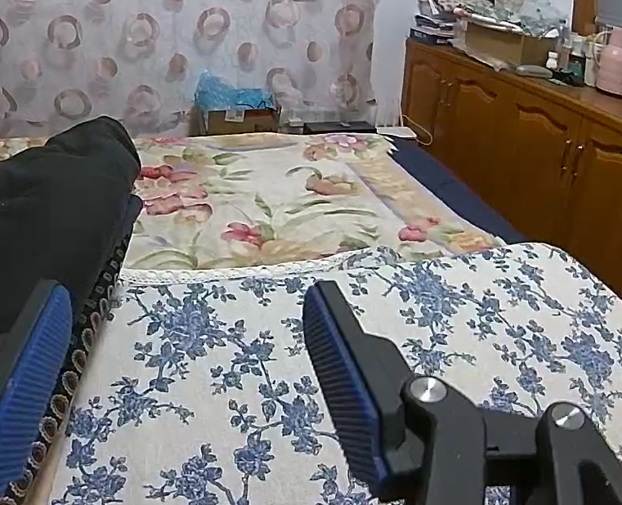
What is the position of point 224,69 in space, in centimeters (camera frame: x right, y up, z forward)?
(-35.6, 77.6, 201.5)

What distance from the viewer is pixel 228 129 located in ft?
6.277

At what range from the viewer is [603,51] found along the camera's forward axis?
1506 mm

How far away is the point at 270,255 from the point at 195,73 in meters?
1.316

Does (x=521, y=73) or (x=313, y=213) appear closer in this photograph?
(x=313, y=213)

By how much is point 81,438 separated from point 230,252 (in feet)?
2.325

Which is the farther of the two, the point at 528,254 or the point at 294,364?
the point at 528,254

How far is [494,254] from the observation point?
1.768 feet

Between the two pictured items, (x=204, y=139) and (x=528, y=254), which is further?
(x=204, y=139)

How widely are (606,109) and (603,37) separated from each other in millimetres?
395

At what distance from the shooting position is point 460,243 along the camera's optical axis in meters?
1.094

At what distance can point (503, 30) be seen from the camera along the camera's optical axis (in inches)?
65.79

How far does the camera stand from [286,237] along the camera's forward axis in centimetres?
105.2

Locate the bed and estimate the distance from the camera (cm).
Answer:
[561, 313], 45.1 cm

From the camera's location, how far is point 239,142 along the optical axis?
4.875 feet

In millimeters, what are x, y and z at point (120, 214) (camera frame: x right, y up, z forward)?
(-136, 26, 341)

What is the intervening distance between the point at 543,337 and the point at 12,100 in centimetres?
206.9

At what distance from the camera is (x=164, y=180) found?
4.016ft
